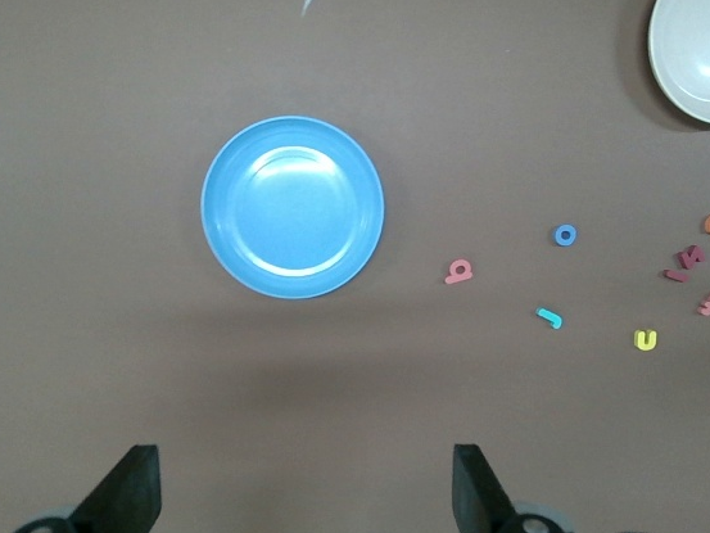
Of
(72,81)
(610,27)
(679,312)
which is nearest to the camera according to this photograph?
(72,81)

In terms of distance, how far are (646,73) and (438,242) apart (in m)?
0.301

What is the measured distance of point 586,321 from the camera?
60.6 cm

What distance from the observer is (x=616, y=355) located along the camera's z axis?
61.5cm

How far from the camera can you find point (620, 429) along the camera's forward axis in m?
0.629

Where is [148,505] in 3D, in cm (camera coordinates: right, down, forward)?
(-5.9, 6.9, 14.0)

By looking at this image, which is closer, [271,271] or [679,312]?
[271,271]

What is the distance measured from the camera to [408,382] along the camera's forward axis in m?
0.599

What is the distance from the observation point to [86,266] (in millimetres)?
551

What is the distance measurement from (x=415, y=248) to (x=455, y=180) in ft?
0.294

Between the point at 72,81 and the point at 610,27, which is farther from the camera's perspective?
the point at 610,27

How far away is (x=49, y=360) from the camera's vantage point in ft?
1.845

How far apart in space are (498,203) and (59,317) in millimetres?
522

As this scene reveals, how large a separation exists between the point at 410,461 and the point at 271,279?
0.929ft

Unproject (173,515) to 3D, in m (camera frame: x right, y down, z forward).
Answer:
(-0.223, 0.306, 0.600)

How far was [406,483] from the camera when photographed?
2.022 feet

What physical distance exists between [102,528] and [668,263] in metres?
0.658

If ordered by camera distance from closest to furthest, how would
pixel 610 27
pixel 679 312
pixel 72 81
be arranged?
pixel 72 81 → pixel 610 27 → pixel 679 312

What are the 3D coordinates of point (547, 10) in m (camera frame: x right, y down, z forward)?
(0.212, -0.281, 0.551)

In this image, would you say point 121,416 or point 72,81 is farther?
point 121,416

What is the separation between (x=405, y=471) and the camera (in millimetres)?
614

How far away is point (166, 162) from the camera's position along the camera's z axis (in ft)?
1.780

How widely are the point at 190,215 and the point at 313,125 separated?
0.558 ft
